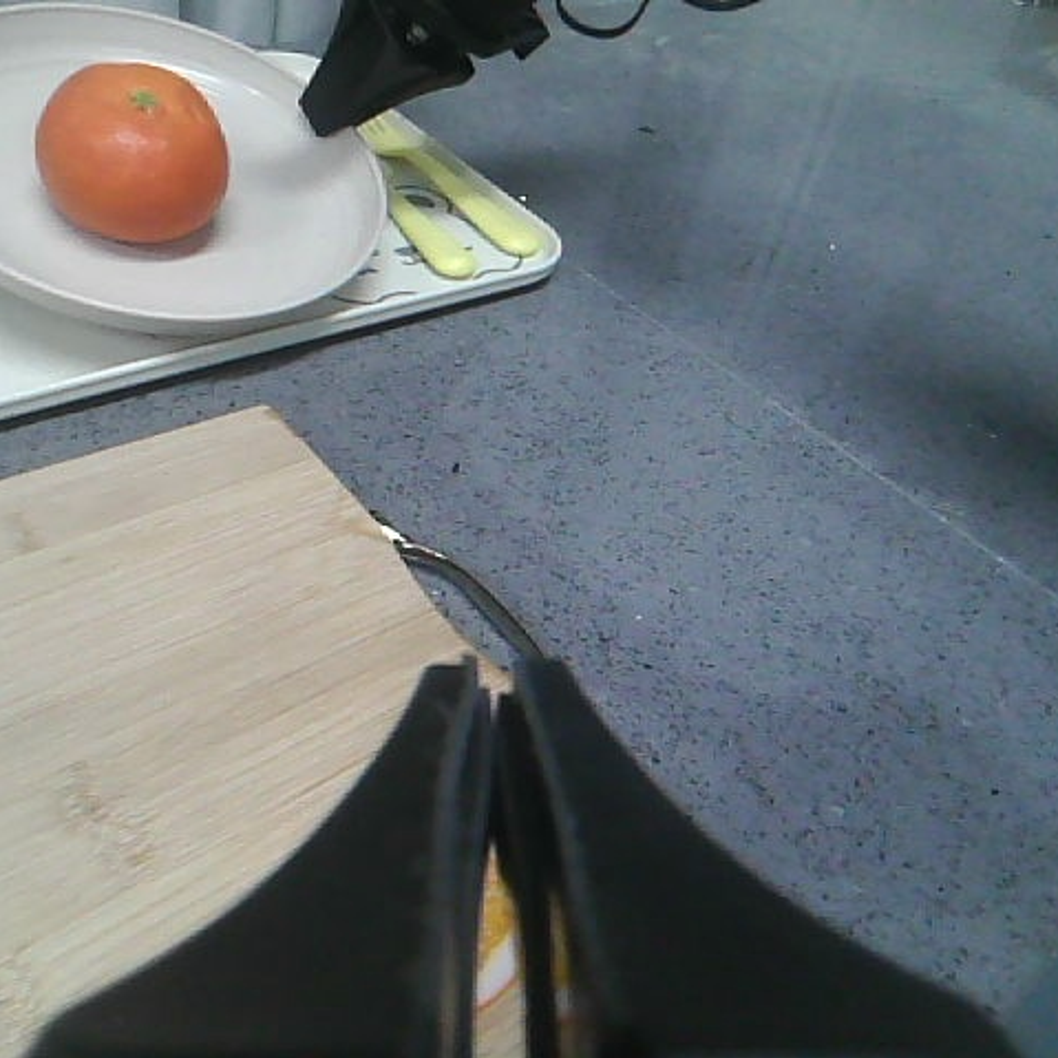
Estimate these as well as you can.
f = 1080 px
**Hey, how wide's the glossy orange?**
7.0 centimetres

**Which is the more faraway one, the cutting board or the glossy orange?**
the glossy orange

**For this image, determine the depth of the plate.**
48.6 centimetres

